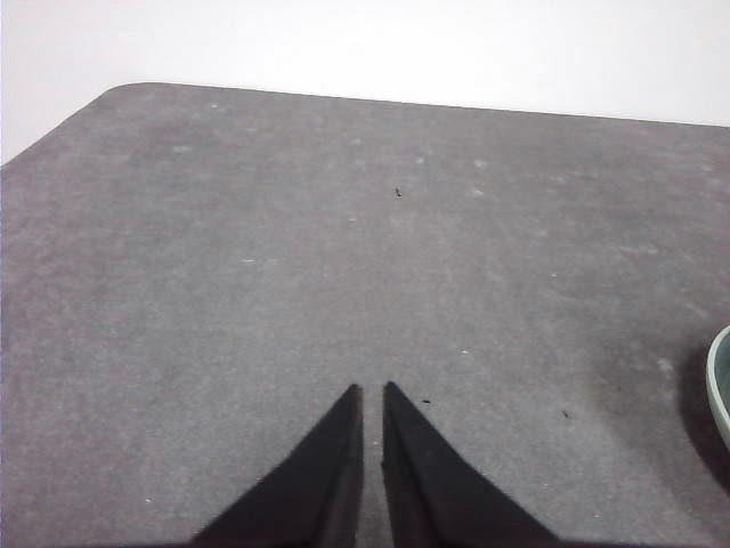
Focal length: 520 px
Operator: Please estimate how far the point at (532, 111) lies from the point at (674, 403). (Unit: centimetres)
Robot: 53.1 cm.
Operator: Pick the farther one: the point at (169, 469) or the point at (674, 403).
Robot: The point at (674, 403).
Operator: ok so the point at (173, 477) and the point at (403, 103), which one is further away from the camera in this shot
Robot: The point at (403, 103).
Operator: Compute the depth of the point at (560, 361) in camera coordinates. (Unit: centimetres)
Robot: 30.3 cm.
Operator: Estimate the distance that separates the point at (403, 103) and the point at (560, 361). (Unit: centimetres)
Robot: 49.0 cm.
